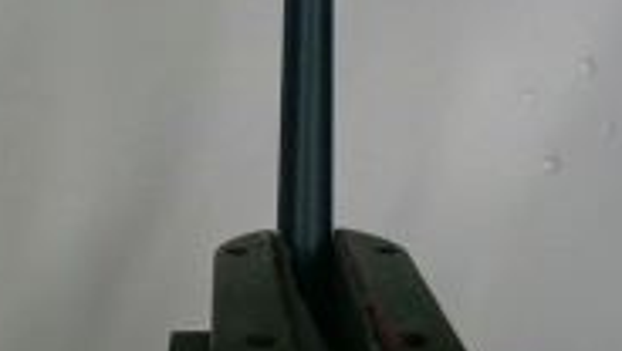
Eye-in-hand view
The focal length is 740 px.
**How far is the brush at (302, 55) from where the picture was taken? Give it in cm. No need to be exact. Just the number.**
9

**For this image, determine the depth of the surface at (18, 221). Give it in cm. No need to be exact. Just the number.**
15

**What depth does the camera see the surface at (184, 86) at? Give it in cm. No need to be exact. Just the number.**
16

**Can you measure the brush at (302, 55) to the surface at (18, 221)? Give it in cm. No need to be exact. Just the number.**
9

